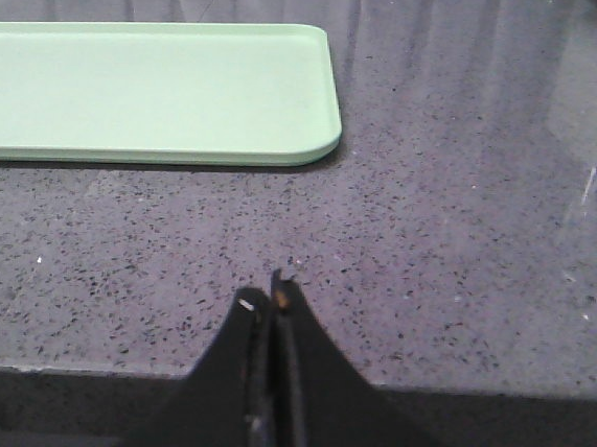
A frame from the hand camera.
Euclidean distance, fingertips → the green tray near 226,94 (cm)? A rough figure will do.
Roughly 29 cm.
